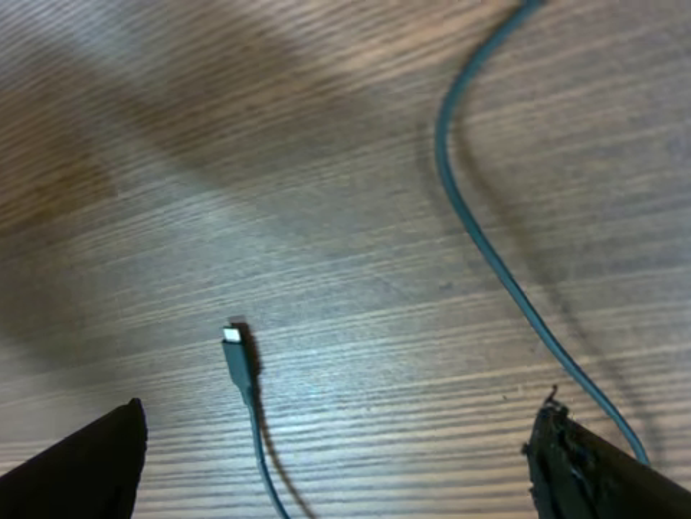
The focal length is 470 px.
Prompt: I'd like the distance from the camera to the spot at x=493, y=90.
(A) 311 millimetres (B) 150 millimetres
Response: (B)

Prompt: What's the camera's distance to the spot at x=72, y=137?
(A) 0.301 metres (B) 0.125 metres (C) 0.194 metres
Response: (C)

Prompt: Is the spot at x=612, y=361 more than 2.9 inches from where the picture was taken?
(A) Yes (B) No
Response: (A)

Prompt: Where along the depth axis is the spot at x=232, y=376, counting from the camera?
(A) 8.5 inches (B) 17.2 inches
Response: (A)

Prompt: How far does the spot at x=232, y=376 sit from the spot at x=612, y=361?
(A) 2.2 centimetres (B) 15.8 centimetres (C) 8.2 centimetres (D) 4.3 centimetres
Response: (B)

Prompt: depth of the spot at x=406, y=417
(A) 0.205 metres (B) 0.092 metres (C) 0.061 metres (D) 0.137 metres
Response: (A)

